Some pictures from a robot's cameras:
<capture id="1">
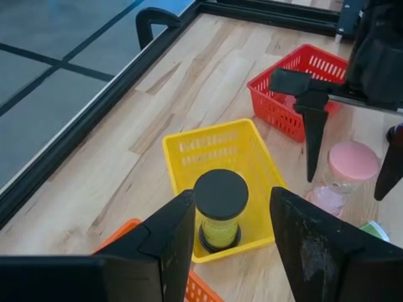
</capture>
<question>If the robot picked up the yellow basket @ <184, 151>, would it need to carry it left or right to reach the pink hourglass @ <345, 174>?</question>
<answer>right</answer>
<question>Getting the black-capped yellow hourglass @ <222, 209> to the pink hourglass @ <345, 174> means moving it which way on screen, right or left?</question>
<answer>right</answer>
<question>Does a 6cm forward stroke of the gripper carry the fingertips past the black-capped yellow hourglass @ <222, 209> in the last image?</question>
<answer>no</answer>
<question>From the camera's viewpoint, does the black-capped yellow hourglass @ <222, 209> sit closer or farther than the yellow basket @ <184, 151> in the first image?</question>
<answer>closer</answer>
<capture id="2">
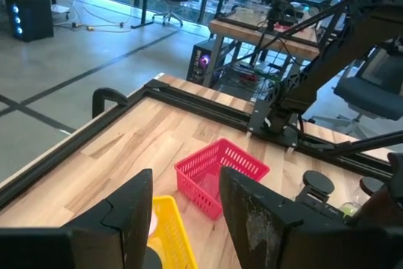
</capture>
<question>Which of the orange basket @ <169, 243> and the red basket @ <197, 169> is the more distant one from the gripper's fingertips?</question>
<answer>red basket</answer>
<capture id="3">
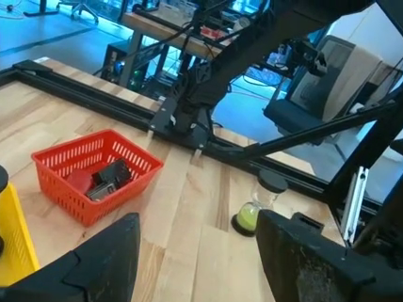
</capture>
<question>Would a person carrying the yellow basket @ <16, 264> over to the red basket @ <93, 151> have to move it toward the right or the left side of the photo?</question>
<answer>right</answer>
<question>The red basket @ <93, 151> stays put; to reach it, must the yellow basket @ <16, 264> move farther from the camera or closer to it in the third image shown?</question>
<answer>farther</answer>
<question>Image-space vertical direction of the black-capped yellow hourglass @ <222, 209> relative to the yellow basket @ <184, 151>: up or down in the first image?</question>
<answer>down</answer>
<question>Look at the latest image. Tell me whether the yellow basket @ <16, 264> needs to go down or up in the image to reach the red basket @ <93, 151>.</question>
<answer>up</answer>
